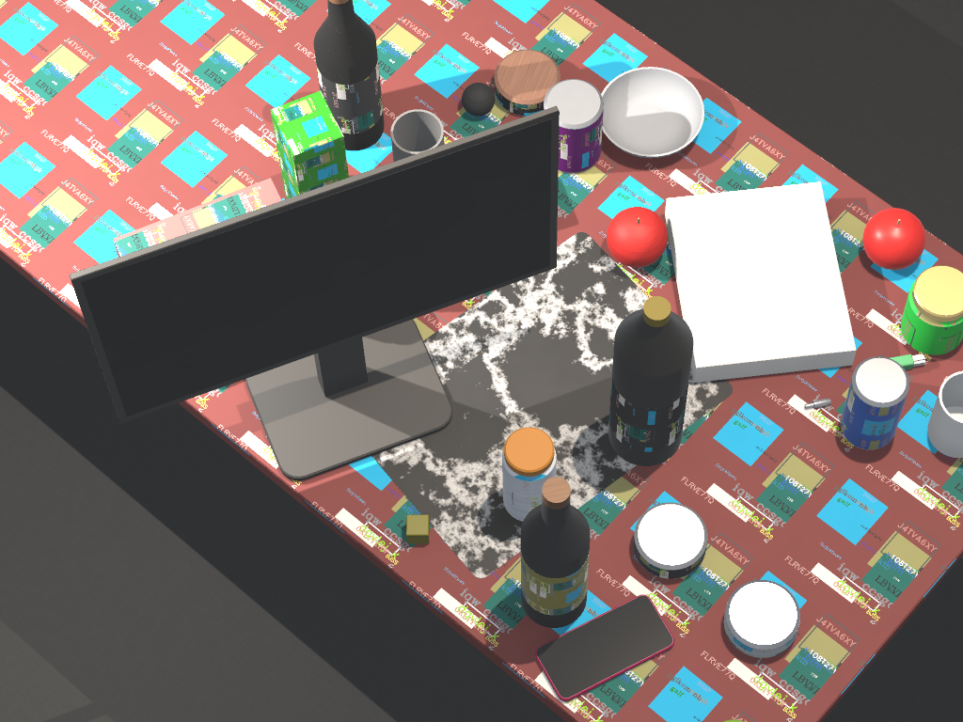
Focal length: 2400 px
**Question:** depth from camera for the point at (382,319)
Measure in m. Just the number.
**Answer:** 2.76

**Question:** depth from camera for the can at (875,402)
Measure in m. Just the number.
**Answer:** 2.76

**Question:** depth from camera for the point at (956,399)
Measure in m. Just the number.
**Answer:** 2.86

**Question:** depth from camera for the ball at (478,99)
Measure in m. Just the number.
**Answer:** 3.06

**Question:** depth from camera for the point at (54,296)
Measure in m. Just the number.
**Answer:** 2.99

**Question:** depth from camera for the point at (398,153)
Measure in m. Just the number.
**Answer:** 2.97

